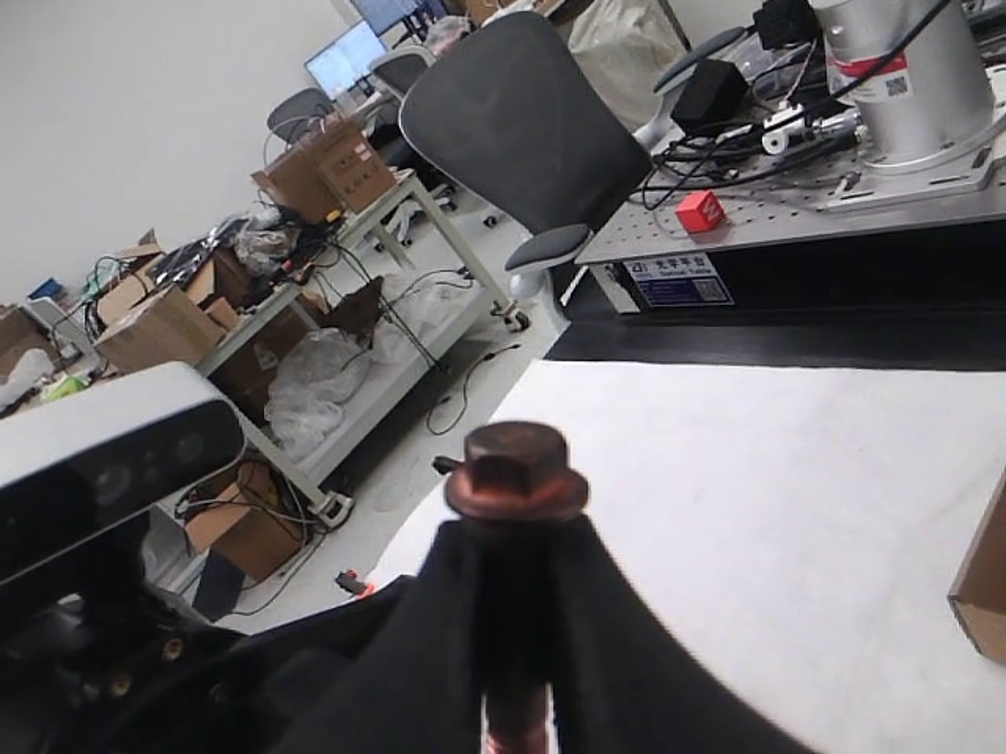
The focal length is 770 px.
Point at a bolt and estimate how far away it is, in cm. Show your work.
Location: (514, 475)
Edges: (517, 423), (517, 520)
Span in pixels = 520 − 423 = 97 px
Real span ≈ 1.3 cm
Depth = focal length × real span ÷ span in pixels = 770 × 1.3 ÷ 97 = 10.3 cm
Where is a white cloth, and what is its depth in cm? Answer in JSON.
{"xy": [788, 511], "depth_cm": 51.3}
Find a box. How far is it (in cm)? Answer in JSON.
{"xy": [165, 329], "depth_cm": 178.8}
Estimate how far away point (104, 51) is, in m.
2.990
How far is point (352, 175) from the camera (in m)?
2.127
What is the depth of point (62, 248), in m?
2.968
